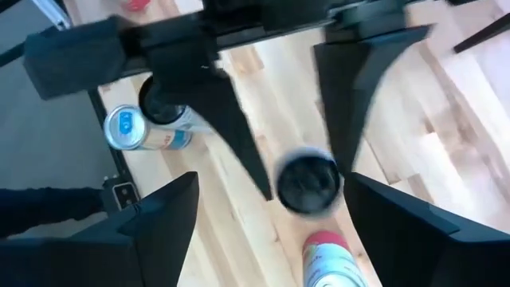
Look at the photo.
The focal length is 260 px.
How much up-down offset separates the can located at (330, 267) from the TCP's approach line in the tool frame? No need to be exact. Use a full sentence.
The vertical component of the can located at (330, 267)'s offset from the gripper axis, in the wrist image, is 163 millimetres down.

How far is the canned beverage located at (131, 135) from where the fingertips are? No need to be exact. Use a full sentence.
The canned beverage located at (131, 135) is located 238 millimetres from the end effector's fingertips.

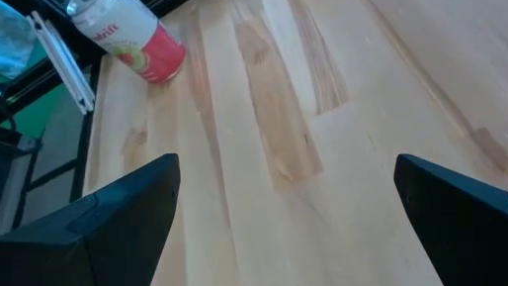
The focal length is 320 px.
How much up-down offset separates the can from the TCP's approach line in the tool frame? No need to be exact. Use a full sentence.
The vertical component of the can's offset from the gripper axis, in the wrist image, is 36 millimetres up.

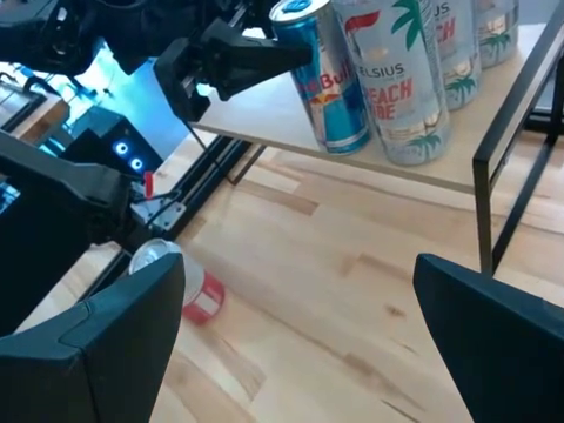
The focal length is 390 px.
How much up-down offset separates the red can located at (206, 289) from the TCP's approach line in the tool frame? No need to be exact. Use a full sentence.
The vertical component of the red can located at (206, 289)'s offset from the gripper axis, in the wrist image, is 204 millimetres down.

